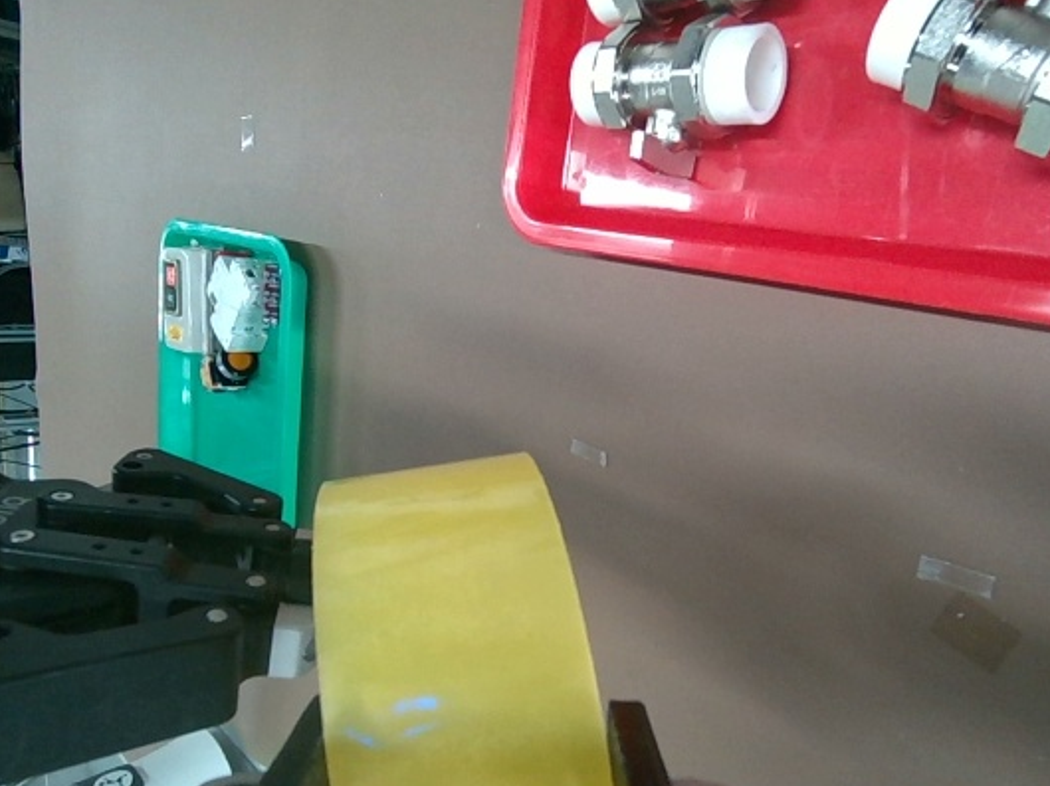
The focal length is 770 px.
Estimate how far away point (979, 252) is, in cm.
31.1
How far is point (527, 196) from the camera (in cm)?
45.1
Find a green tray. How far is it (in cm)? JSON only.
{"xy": [238, 432], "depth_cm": 77.3}
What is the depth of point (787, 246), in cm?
35.5
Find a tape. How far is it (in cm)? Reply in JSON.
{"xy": [458, 684], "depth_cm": 13.6}
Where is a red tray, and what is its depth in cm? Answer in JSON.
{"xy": [872, 198], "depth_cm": 33.8}
